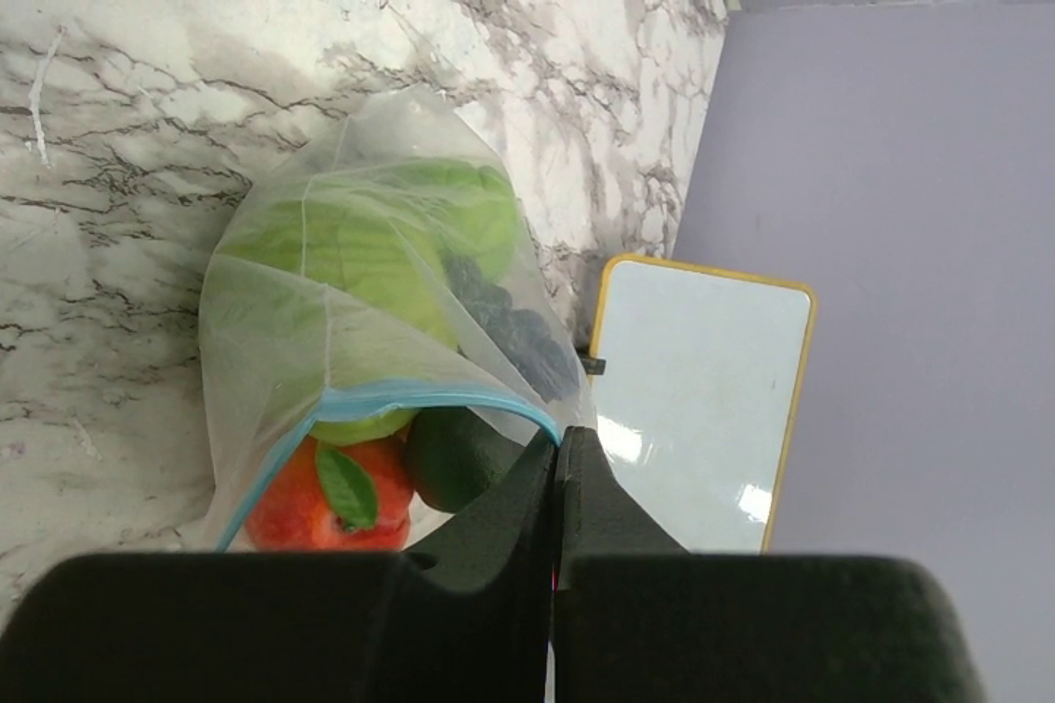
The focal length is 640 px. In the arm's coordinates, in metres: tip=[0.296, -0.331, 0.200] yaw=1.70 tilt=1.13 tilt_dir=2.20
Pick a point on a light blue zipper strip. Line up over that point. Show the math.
Light blue zipper strip: at (355, 403)
Where the gripper would land: (112, 311)
Error right in the picture ~ -0.015 m (measured parallel to the ground, though from here the point appears right of the landing spot)
Error up in the picture ~ 0.005 m (measured parallel to the ground, though from here the point appears below the landing spot)
Picture right, in the arm's axes = (cos(yaw), sin(yaw)) = (cos(1.70), sin(1.70)) = (-0.129, 0.992)
Picture up, in the arm's axes = (-sin(yaw), cos(yaw)) = (-0.992, -0.129)
Move = error right * picture right + error up * picture up = -0.015 * (-0.129, 0.992) + 0.005 * (-0.992, -0.129) = (-0.003, -0.016) m
Goal = tip + move = (0.296, -0.331) + (-0.003, -0.016) = (0.293, -0.347) m
Distance to move = sqrt((-0.003)**2 + (-0.016)**2) = 0.016 m
Lined up already (within 0.02 m)? 0.016 < 0.02, so yes
